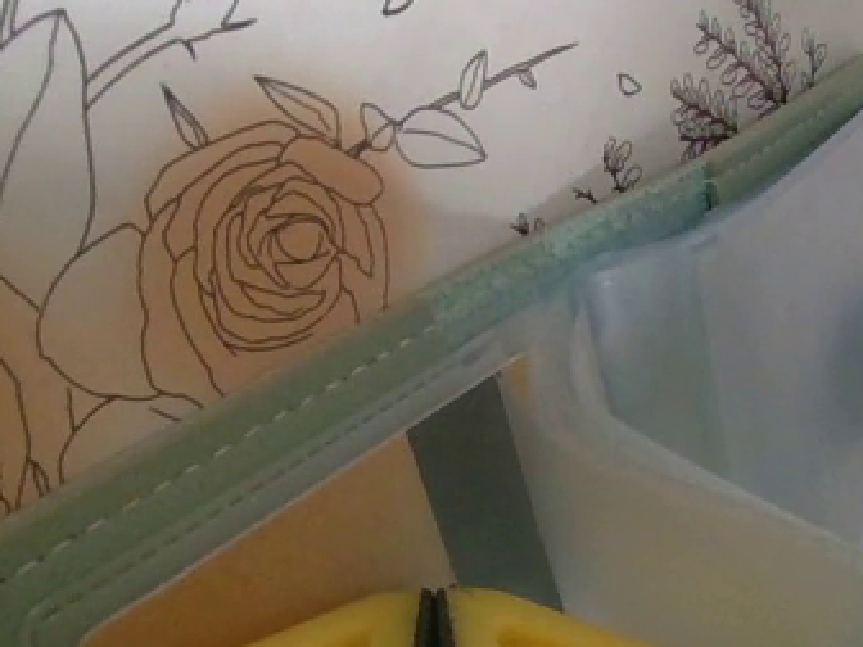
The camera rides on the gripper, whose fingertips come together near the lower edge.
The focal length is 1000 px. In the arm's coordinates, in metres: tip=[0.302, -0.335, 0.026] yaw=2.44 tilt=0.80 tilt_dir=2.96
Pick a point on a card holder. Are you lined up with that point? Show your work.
Card holder: at (304, 404)
Going straight down, the gripper lands at: (385, 607)
Error right in the picture ~ -0.008 m
Error up in the picture ~ 0.022 m
Picture right, in the arm's axes = (cos(yaw), sin(yaw)) = (cos(2.44), sin(2.44)) = (-0.764, 0.645)
Picture up, in the arm's axes = (-sin(yaw), cos(yaw)) = (-0.645, -0.764)
Move = error right * picture right + error up * picture up = -0.008 * (-0.764, 0.645) + 0.022 * (-0.645, -0.764) = (-0.008, -0.022) m
Goal = tip + move = (0.302, -0.335) + (-0.008, -0.022) = (0.294, -0.357) m
Distance to move = sqrt((-0.008)**2 + (-0.022)**2) = 0.023 m
Lined up (within 0.02 m)? 0.023 >= 0.02, so no
